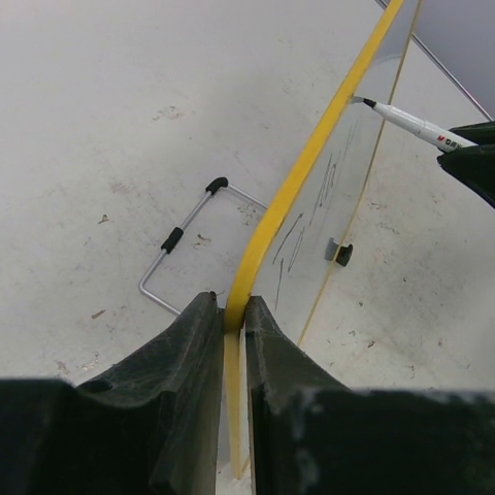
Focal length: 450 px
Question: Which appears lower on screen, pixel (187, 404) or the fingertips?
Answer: pixel (187, 404)

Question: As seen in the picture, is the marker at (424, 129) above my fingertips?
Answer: yes

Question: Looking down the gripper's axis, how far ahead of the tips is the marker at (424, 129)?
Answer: 13.0 cm

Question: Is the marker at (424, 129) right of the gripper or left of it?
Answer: right

